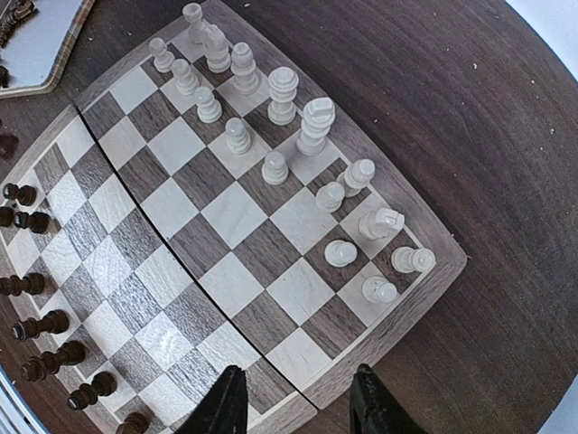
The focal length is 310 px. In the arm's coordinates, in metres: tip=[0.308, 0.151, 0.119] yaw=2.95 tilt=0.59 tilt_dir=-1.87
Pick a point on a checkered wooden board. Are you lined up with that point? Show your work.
Checkered wooden board: pixel (251, 239)
Going straight down, the gripper lands at: (288, 330)
Offset right in the image ≈ -0.022 m
Offset up in the image ≈ 0.055 m
Image right, in the arm's axes = (cos(yaw), sin(yaw)) = (cos(2.95), sin(2.95)) = (-0.982, 0.190)
Image up, in the arm's axes = (-sin(yaw), cos(yaw)) = (-0.190, -0.982)
Move = offset right * image right + offset up * image up = -0.022 * (-0.982, 0.190) + 0.055 * (-0.190, -0.982) = (0.011, -0.058) m
Goal = tip + move = (0.308, 0.151) + (0.011, -0.058) = (0.319, 0.093) m
Length of the move = sqrt(0.011^2 + (-0.058)^2) = 0.059 m
Lined up (within 0.02 m)? 0.059 >= 0.02, so no
